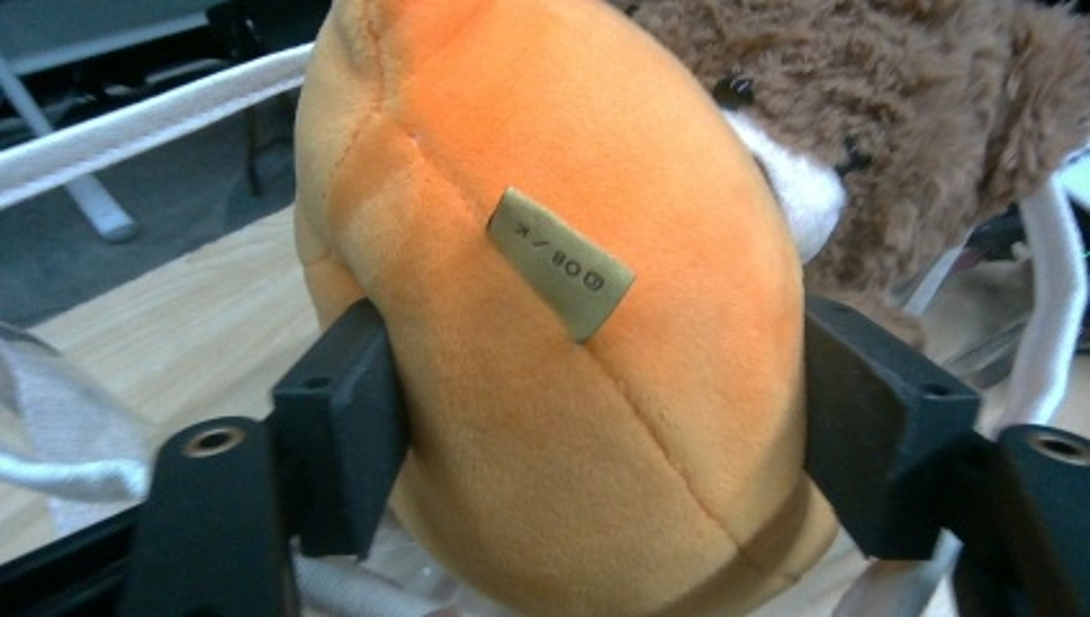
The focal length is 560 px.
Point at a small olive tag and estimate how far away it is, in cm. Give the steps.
Pixel: (574, 273)
Edge pixels: (489, 222), (612, 311)
Apparent span = √((612 − 489)² + (311 − 222)²) = 152 px
Actual span ≈ 2.1 cm
Distance = focal length × actual span ÷ apparent span = 560 × 2.1 ÷ 152 = 7.7 cm
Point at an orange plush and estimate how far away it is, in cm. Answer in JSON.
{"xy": [607, 494], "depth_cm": 8.1}
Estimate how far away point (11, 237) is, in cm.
128.4
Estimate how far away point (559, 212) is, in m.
0.078
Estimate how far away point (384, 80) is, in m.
0.081
